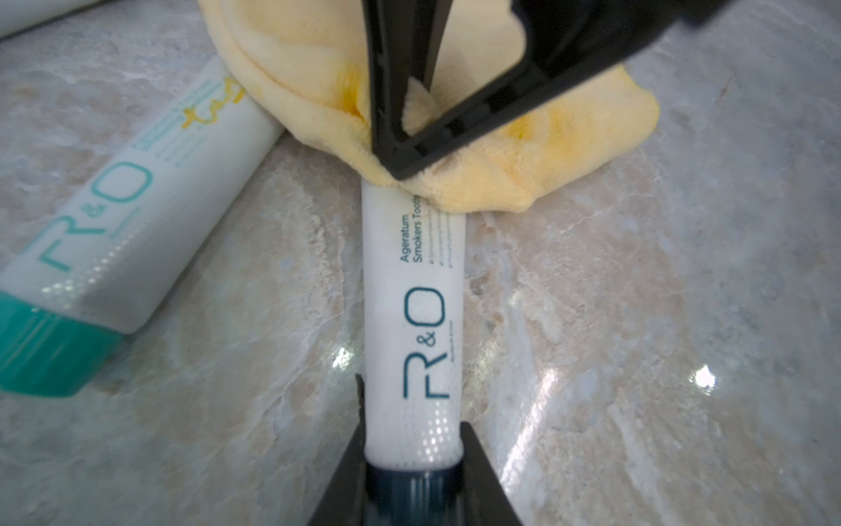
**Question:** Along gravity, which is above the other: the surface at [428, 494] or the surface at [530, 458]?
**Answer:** the surface at [428, 494]

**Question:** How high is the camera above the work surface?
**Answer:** 11.2 cm

